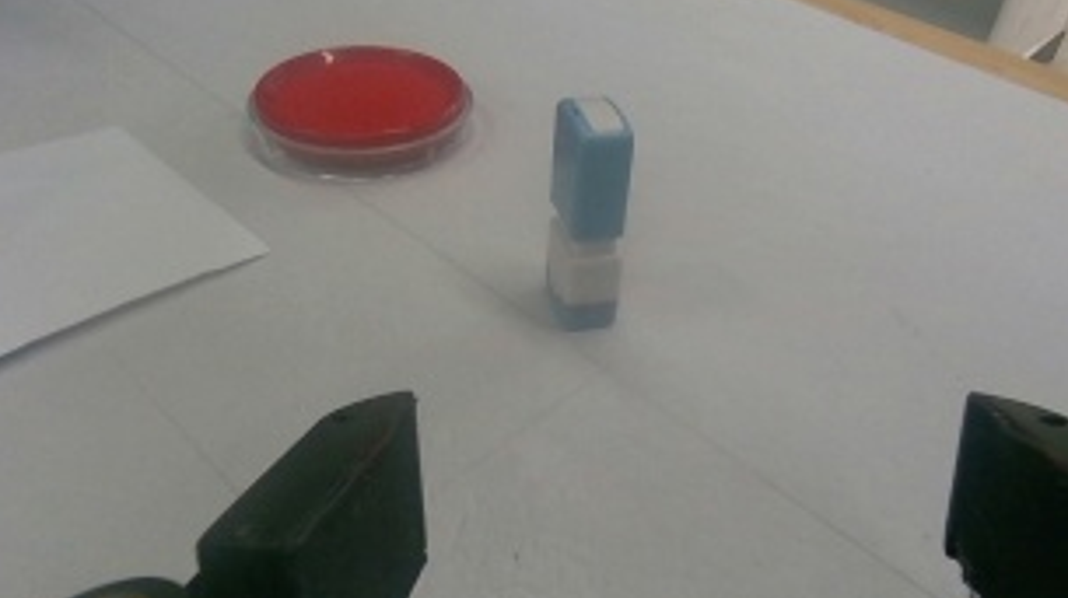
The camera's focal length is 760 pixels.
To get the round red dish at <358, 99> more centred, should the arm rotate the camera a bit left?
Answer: yes
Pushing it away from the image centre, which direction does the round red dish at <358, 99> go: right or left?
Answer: left
